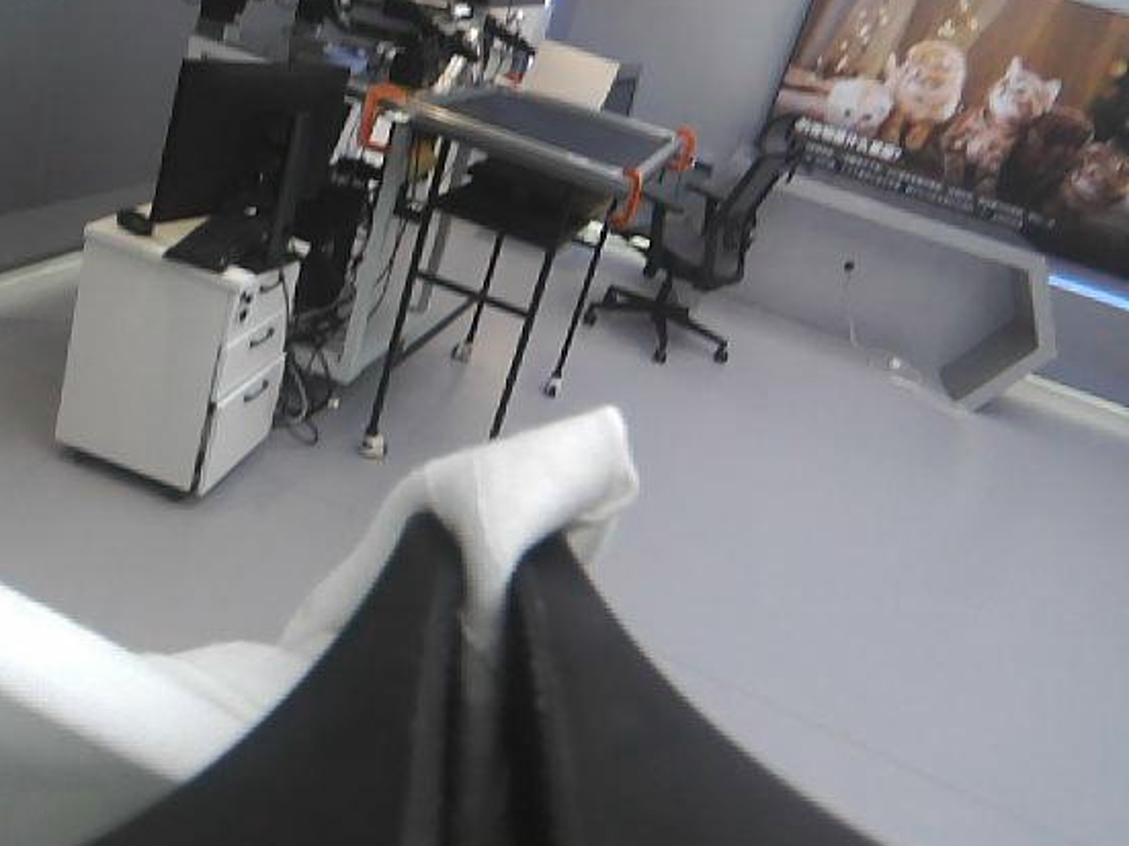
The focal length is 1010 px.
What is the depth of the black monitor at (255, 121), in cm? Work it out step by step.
Physical size ≈ 39.4 cm
Edge pixels: (236, 216), (268, 64)
Size in pixels = √((268 − 236)² + (216 − 64)²) = 155 px
Depth = focal length × physical size / size in pixels = 1010 × 39.4 / 155 = 256.7 cm
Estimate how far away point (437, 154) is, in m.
3.34
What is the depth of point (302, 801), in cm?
6.4
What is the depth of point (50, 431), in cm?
273.6
